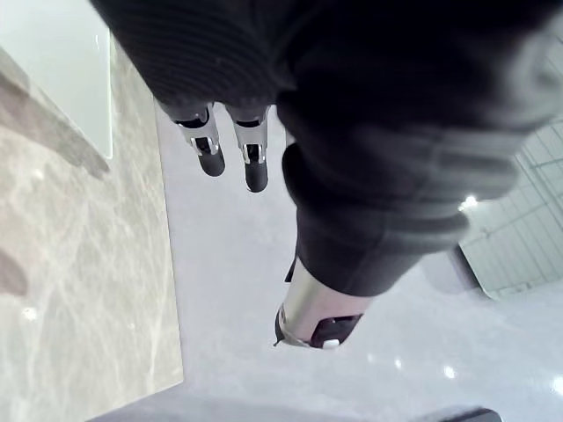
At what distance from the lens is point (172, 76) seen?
7.6 cm

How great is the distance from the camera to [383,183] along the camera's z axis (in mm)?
50

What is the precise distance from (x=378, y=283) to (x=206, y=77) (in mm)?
73

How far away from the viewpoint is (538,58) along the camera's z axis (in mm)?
41

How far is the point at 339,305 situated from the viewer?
0.07 m

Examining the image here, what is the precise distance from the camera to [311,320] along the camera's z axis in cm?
8.0

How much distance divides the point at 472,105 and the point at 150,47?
0.07 meters

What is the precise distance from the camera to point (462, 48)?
0.130ft

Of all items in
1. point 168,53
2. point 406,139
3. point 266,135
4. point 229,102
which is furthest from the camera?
point 266,135

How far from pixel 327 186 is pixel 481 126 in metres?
0.03

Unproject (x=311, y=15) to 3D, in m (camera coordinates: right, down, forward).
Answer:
(0.004, -0.035, 0.045)

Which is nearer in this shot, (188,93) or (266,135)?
(188,93)

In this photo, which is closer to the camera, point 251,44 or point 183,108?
point 251,44

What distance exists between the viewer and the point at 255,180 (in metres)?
0.20

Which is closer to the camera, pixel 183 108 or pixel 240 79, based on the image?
pixel 240 79

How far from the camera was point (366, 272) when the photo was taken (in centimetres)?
6.2

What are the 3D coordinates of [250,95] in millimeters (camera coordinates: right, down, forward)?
(-12, -38, 80)

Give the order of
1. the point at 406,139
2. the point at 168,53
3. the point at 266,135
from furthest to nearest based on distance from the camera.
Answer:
1. the point at 266,135
2. the point at 168,53
3. the point at 406,139

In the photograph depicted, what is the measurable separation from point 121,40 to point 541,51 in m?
0.09

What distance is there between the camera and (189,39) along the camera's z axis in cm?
6.1

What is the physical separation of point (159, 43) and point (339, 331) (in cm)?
9.1

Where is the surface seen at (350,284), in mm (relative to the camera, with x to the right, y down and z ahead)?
(15, 16, 65)
